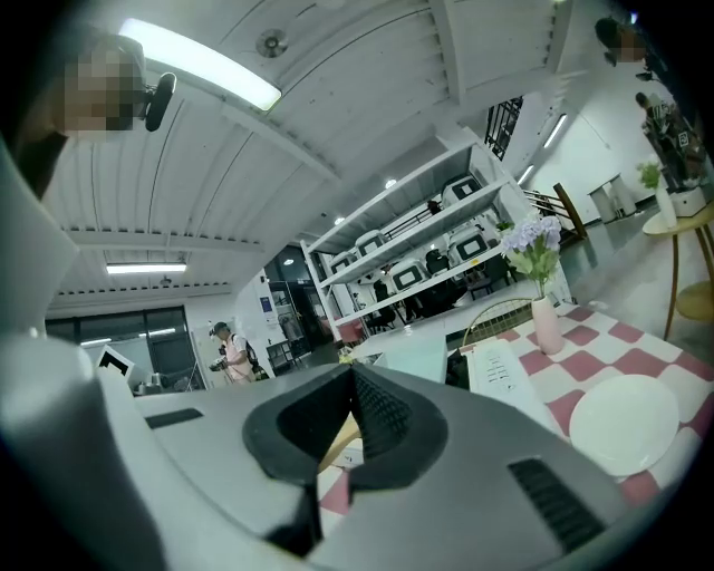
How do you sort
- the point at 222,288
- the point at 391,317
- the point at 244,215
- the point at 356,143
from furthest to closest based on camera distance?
the point at 222,288, the point at 391,317, the point at 244,215, the point at 356,143

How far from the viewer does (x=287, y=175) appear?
1.873 m

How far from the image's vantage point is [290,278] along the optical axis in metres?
5.883

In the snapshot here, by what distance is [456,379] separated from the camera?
10.02 inches

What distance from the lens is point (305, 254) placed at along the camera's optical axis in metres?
1.822

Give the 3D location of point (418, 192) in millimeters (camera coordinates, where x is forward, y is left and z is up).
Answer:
(1490, -629, 908)

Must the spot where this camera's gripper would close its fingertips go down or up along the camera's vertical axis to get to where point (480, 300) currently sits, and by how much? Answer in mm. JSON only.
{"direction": "down", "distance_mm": 105}

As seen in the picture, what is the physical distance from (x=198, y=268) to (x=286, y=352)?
3.184 meters

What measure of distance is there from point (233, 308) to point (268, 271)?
1829 millimetres

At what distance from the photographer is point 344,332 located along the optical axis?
318.8cm

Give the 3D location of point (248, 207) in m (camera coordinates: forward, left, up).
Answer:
(2.066, 1.534, 1.095)

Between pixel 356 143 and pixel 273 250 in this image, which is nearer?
pixel 356 143

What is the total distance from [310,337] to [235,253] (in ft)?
11.692

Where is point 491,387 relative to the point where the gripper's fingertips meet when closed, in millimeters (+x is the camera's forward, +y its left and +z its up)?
(78, -207, -99)

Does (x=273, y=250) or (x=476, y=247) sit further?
(x=273, y=250)

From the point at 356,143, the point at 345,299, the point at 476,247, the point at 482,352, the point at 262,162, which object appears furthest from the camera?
the point at 345,299

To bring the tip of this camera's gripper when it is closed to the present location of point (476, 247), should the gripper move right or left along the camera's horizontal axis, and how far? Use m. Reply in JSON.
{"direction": "right", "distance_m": 0.973}

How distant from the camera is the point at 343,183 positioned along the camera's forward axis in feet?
7.219

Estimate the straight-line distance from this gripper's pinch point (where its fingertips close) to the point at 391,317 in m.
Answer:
3.006

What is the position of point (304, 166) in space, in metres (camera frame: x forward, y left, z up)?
(1.845, 0.650, 1.495)

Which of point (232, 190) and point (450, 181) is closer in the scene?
point (450, 181)

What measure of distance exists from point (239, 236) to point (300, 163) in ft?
5.549

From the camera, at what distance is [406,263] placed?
139.4 cm

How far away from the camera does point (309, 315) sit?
571.7 centimetres

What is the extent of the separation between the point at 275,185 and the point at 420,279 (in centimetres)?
212.4

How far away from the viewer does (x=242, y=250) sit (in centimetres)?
271.9

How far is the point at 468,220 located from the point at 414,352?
1745 mm
